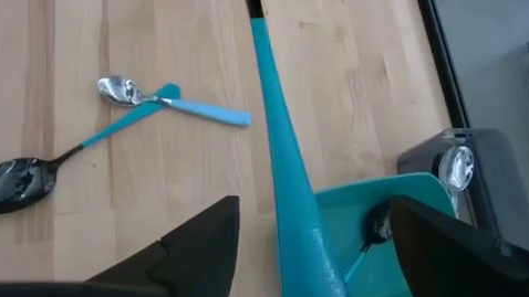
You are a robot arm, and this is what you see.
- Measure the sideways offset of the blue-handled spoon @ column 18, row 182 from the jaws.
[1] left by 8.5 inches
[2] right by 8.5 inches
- 1
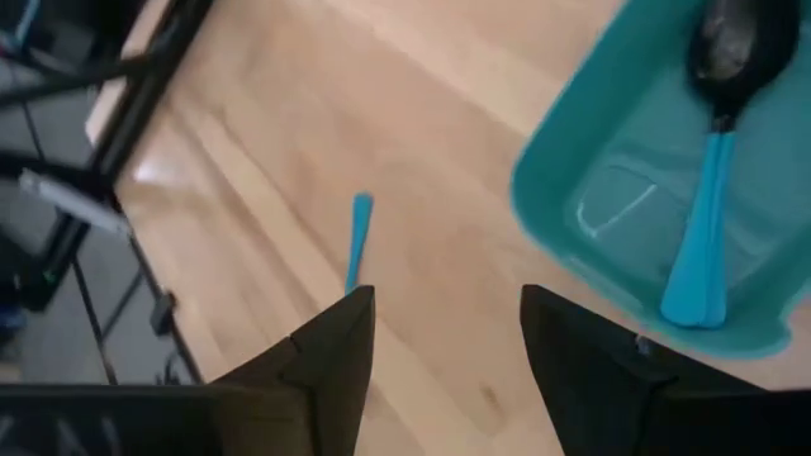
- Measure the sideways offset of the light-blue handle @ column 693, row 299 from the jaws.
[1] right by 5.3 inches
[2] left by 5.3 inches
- 1
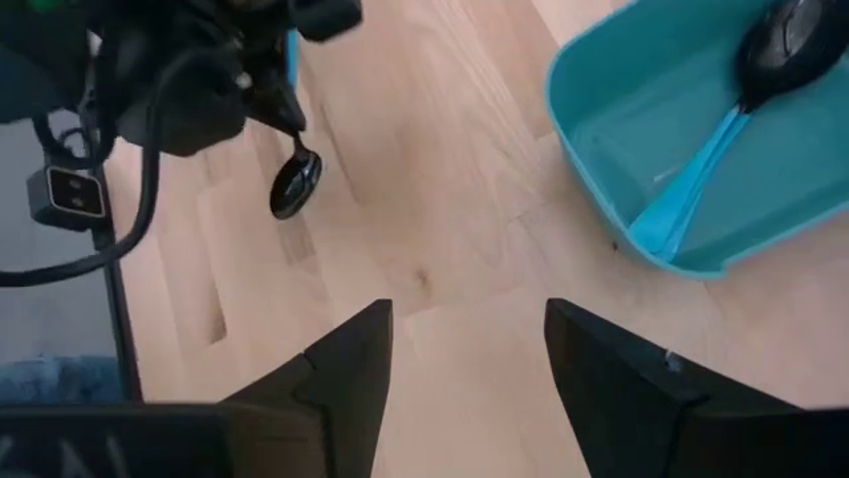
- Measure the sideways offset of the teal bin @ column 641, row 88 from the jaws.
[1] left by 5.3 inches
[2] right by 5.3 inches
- 2
